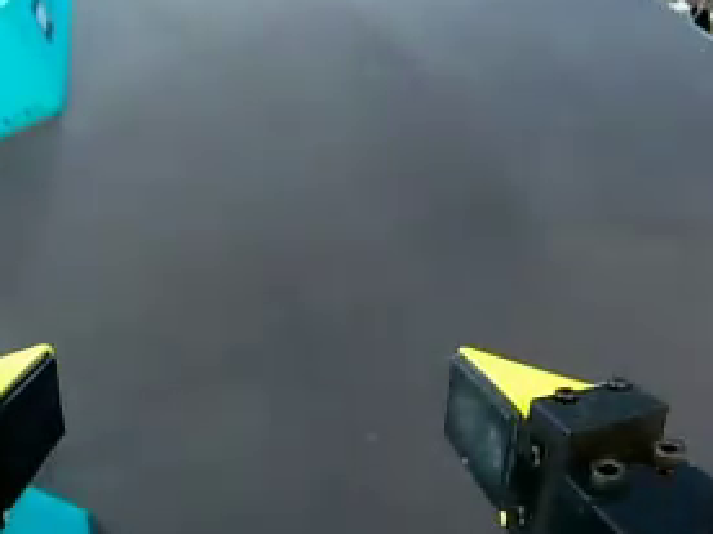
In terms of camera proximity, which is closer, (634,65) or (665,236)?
(665,236)

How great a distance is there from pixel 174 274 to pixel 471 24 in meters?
0.37

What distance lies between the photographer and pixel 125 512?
28.0 cm

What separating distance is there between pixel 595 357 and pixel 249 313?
8.62 inches

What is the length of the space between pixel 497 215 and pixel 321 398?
170 millimetres

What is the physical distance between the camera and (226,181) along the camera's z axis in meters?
0.42

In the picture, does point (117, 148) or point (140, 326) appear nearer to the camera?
point (140, 326)

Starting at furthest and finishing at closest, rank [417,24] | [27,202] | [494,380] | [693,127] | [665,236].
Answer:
[417,24] > [27,202] > [693,127] > [665,236] > [494,380]

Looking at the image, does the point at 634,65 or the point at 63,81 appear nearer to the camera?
the point at 634,65

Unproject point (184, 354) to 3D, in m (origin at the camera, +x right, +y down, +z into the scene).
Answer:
(-0.107, 0.059, 0.337)

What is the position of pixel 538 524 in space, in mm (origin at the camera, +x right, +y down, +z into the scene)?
(31, 43, 79)

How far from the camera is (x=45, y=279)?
37.8cm

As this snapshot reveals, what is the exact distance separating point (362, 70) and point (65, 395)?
367 millimetres

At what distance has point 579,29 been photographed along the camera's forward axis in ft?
1.56

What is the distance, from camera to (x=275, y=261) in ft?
1.22

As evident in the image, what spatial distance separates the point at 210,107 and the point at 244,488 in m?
0.34

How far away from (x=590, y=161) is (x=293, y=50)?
0.994 ft

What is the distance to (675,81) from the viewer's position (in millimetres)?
420

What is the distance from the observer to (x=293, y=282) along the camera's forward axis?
0.36 metres

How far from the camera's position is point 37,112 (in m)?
0.48

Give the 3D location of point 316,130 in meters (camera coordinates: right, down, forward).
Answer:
(-0.032, -0.112, 0.438)

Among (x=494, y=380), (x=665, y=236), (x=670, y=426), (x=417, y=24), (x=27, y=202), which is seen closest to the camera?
(x=494, y=380)

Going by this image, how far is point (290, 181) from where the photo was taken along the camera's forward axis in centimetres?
41.0
